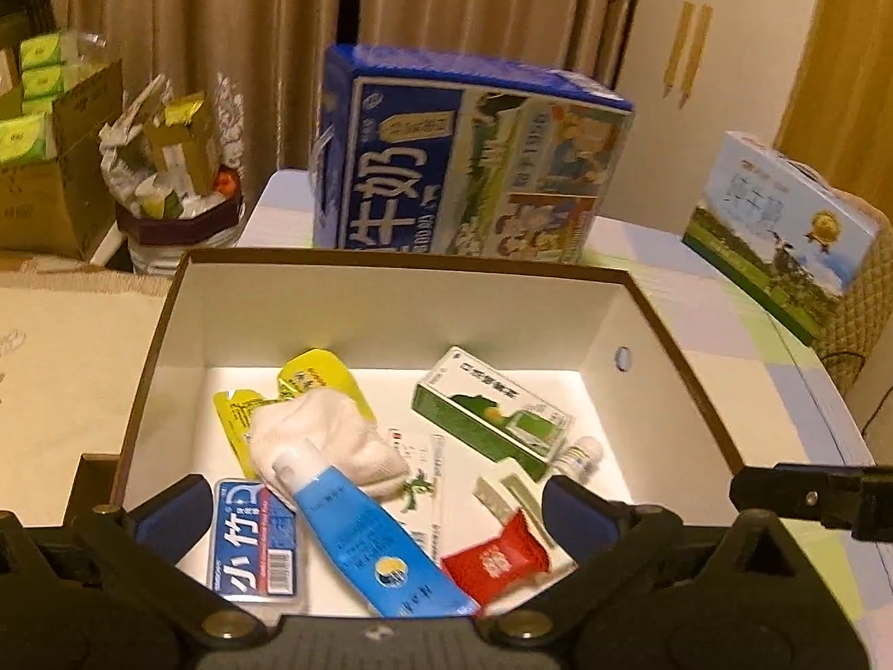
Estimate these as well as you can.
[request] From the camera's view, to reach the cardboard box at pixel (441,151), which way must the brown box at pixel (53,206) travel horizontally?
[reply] right
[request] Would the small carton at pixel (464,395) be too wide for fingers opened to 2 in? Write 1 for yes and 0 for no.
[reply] 1
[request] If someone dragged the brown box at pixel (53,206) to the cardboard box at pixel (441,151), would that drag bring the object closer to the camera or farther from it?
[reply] closer
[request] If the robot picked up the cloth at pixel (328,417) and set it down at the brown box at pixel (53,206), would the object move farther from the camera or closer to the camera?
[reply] farther
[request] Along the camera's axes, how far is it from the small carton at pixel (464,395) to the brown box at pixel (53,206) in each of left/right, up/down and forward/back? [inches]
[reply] 29.9 in to the left / 13.8 in up / 20.0 in forward
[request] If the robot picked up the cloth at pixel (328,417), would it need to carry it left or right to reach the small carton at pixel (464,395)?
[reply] right
